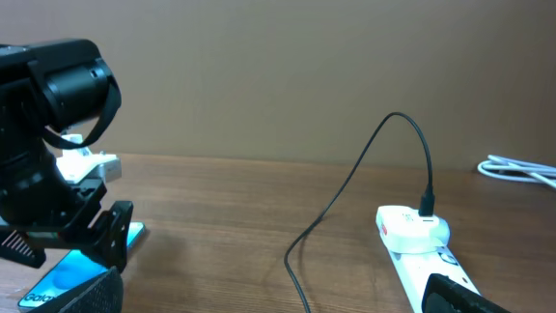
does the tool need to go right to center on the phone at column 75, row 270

no

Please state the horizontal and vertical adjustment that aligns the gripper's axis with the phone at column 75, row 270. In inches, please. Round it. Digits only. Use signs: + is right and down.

-9, 7

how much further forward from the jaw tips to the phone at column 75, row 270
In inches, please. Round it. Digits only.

8

